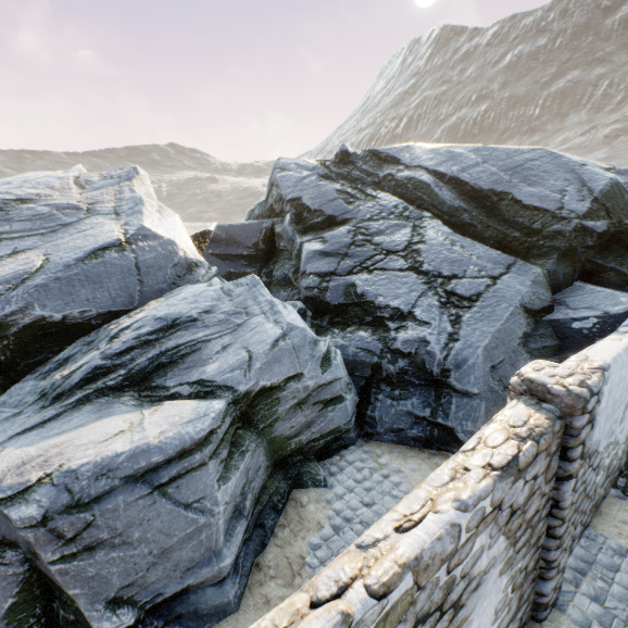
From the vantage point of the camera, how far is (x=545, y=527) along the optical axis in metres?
4.03

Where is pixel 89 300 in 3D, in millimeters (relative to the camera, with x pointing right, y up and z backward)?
(-5476, 341, -8447)

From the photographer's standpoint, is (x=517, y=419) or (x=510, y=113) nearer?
(x=517, y=419)

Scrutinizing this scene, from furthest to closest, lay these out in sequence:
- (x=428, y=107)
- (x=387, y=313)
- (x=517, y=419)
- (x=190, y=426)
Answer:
1. (x=428, y=107)
2. (x=387, y=313)
3. (x=190, y=426)
4. (x=517, y=419)

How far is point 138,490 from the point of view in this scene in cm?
455

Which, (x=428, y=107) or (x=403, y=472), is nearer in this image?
(x=403, y=472)

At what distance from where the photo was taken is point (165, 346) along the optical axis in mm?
6942

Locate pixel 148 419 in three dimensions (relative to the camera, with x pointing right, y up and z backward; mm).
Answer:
(-2553, -1626, -5357)

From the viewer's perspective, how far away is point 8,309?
7372mm

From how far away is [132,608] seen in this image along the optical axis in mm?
4360

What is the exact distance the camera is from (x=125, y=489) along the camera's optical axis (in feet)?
14.9

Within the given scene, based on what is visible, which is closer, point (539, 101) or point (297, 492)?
point (297, 492)

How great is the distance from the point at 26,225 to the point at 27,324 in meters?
4.89

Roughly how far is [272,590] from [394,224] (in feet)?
30.3

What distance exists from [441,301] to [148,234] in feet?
27.3

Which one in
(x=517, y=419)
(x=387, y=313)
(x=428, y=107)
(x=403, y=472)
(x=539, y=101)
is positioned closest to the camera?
(x=517, y=419)

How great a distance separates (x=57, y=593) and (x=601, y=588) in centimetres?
726

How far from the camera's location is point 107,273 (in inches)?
351

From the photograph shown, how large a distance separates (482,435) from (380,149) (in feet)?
41.5

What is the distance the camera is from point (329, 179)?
13248mm

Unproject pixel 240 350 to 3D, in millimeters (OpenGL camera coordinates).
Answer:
(-1391, -683, -6593)

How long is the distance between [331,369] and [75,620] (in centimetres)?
506

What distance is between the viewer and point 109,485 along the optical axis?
4.46 m
